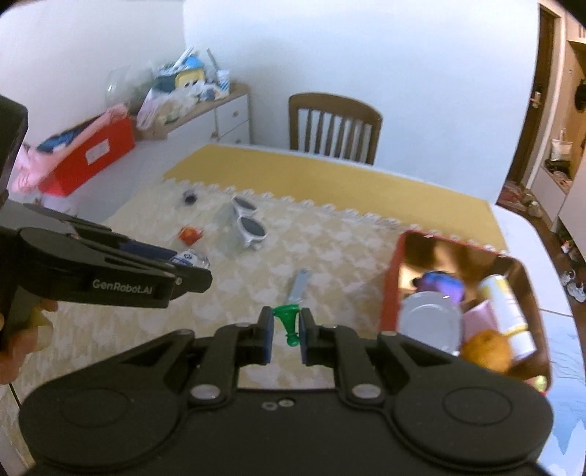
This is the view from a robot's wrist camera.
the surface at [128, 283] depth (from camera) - 0.105 metres
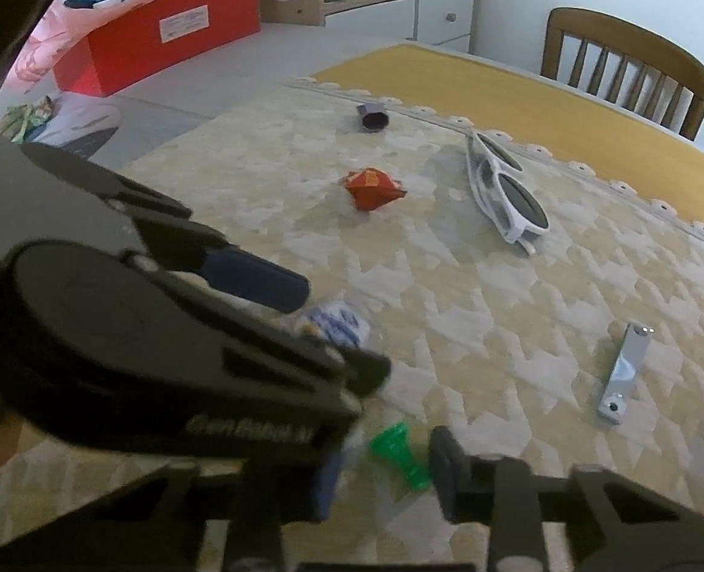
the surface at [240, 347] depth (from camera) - 0.094 metres
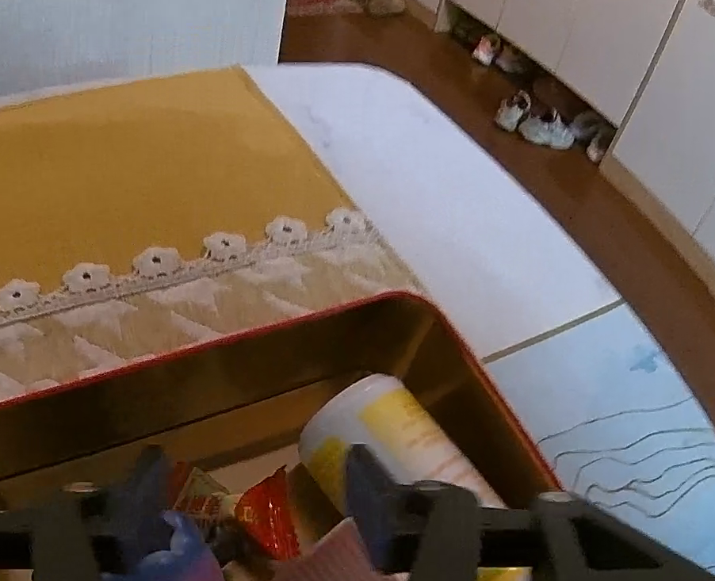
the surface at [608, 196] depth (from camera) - 1.827 metres
